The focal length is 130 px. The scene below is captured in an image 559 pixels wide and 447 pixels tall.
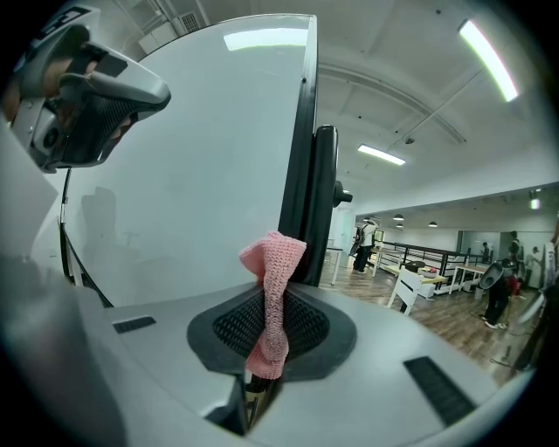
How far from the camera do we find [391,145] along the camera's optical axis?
8.138ft

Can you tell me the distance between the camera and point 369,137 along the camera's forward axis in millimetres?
2585

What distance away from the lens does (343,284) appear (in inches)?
94.74

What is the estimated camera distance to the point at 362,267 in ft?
10.702

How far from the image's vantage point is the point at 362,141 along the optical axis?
9.272 ft

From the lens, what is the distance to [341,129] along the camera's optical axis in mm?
2655

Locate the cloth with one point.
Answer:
[273, 289]

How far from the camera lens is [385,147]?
2643 millimetres

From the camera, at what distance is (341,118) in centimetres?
229.6

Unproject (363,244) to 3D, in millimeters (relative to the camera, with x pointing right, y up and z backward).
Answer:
(2368, -708, -3208)
